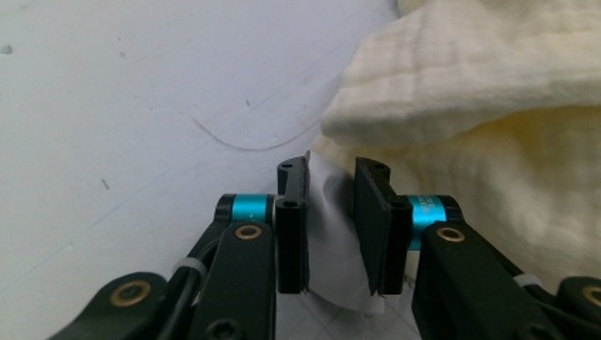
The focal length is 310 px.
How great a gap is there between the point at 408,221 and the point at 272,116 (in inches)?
3.20

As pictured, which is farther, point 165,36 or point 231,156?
point 165,36

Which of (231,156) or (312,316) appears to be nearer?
(312,316)

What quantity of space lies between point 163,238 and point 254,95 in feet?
0.23

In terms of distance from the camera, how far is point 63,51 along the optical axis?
152mm

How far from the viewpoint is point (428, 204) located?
76 millimetres

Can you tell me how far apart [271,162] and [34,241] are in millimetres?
89

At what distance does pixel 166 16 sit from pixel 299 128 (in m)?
0.10

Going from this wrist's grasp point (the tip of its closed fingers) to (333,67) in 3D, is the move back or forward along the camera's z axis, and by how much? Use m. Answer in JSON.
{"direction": "forward", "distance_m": 0.033}

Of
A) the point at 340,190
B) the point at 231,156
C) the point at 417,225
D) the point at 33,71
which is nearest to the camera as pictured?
the point at 417,225

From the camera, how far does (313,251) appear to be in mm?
86

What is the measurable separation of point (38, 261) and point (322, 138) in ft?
0.36

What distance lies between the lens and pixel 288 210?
71mm

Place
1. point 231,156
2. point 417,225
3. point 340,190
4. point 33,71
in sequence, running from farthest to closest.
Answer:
point 33,71, point 231,156, point 340,190, point 417,225

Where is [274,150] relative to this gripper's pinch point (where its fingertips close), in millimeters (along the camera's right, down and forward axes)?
(-20, -15, 12)

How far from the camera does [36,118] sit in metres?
0.13

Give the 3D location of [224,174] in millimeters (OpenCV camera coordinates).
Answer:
(-30, 2, 121)

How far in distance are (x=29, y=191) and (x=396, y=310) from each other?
5.49 inches

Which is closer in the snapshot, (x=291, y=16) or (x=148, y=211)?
(x=148, y=211)

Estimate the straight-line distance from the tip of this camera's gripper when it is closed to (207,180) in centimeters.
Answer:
4.6

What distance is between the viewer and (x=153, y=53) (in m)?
0.15

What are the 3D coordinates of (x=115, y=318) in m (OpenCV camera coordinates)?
(-0.030, 0.024, 0.050)

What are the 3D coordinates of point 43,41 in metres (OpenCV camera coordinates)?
(-0.131, -0.065, 0.156)

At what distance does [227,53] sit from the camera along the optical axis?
15.1cm

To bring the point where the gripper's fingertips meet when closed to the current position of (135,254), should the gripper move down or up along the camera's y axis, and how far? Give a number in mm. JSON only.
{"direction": "down", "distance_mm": 22}

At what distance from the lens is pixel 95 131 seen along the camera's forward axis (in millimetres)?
130

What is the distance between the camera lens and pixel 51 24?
0.529ft
